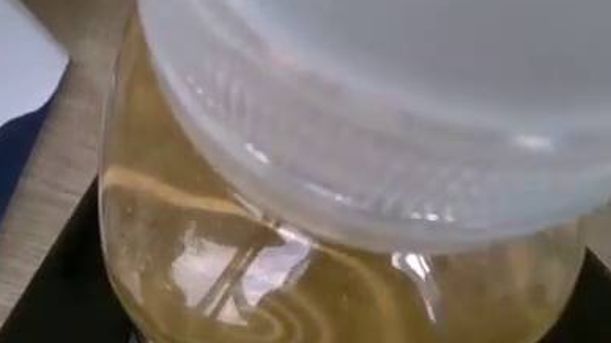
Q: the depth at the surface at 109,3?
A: roughly 207mm
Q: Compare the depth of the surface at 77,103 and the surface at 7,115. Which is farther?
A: the surface at 77,103
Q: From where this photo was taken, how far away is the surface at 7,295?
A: roughly 178mm
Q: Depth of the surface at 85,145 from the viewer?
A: roughly 193mm
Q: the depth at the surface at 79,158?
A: roughly 192mm
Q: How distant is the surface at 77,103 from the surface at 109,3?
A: roughly 46mm
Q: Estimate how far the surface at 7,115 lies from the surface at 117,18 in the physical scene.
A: roughly 69mm
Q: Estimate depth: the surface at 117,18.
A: roughly 205mm
